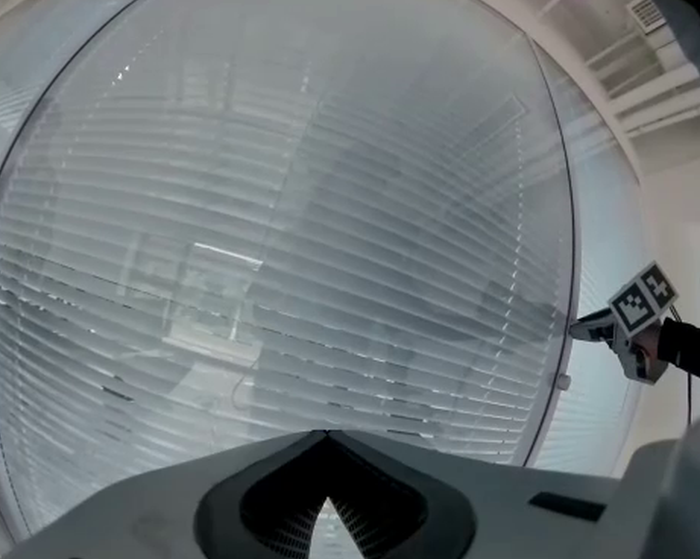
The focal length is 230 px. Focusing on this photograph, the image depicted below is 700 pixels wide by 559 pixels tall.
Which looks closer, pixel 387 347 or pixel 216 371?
pixel 216 371

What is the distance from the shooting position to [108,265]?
0.18 m

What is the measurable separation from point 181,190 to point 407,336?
12.47 inches

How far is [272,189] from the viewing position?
24.6cm

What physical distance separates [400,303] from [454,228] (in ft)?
0.44

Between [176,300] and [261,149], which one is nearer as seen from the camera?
[176,300]

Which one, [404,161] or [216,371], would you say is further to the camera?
[404,161]

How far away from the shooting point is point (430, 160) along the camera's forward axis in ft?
1.02

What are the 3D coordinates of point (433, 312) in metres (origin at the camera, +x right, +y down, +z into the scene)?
(0.108, 0.040, 0.290)

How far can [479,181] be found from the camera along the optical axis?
0.34 m

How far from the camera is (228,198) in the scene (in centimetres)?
23.1

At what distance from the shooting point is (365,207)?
274 mm

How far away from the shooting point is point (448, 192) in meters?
0.31

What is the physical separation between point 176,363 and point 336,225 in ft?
0.77

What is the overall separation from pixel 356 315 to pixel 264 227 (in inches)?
5.53

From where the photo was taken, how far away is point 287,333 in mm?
233

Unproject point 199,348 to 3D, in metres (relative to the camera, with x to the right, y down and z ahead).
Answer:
(-0.158, 0.069, 0.203)

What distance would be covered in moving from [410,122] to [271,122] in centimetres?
19.4

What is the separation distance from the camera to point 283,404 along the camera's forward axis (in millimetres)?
221

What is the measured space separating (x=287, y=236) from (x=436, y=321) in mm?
211

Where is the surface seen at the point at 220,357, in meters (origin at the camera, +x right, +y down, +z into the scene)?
(-0.136, 0.080, 0.208)
